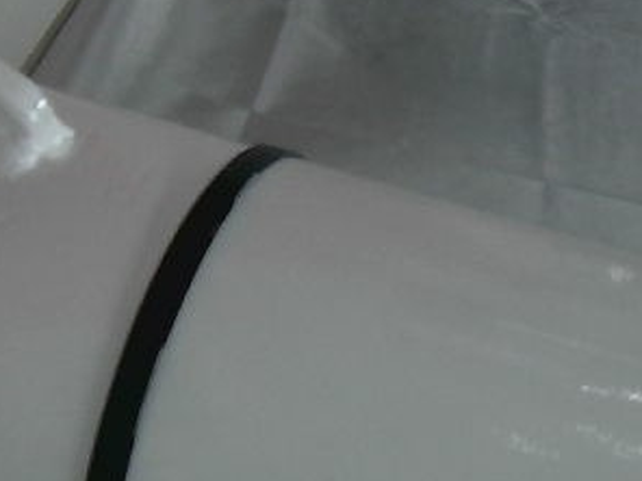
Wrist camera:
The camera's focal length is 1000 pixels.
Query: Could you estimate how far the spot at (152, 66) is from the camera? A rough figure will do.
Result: Approximately 616mm
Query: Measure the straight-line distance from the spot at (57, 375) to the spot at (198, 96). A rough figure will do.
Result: Approximately 446mm
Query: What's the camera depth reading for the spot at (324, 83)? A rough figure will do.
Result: Approximately 649mm
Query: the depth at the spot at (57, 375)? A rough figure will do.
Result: Approximately 182mm
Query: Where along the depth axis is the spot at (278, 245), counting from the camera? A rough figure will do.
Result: Approximately 195mm
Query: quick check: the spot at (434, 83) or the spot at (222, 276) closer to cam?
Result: The spot at (222, 276)
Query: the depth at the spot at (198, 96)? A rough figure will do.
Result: Approximately 613mm
